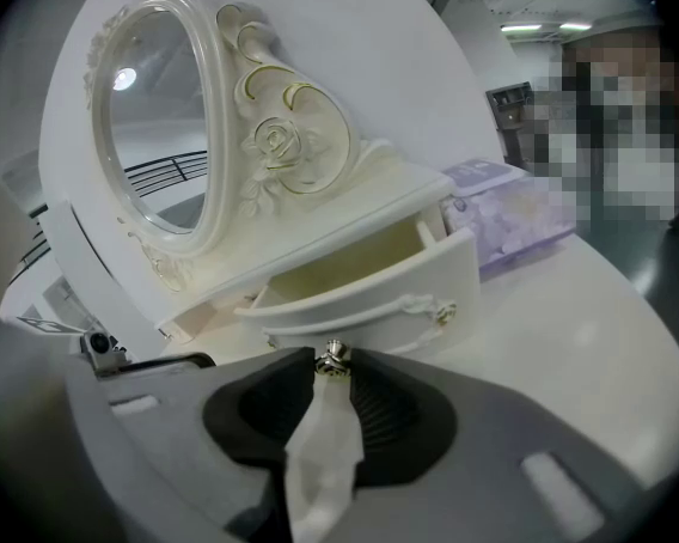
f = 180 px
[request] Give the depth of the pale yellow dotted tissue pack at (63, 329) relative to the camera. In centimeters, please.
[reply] No pale yellow dotted tissue pack in view
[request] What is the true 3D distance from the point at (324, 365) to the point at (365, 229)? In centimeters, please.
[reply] 8.6
